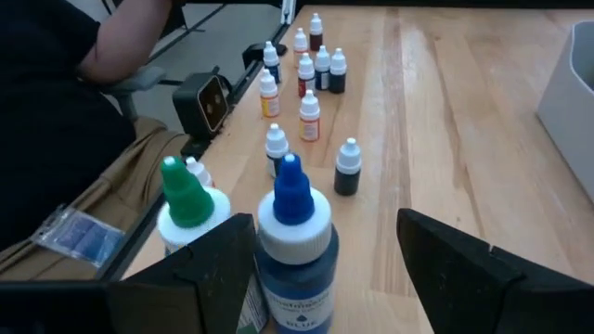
Query: Can you tell me the distance from the gripper's fingers to the blue-capped bottle at x=298, y=236?
Result: Roughly 1.3 cm
